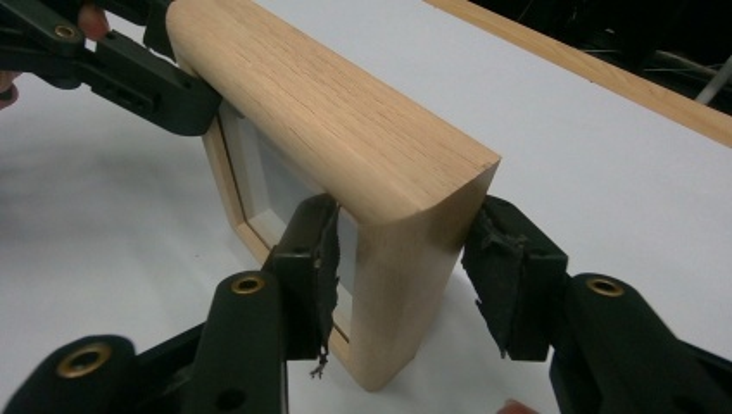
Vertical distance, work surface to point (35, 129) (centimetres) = 0
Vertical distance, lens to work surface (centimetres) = 17
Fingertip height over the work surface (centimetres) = 8
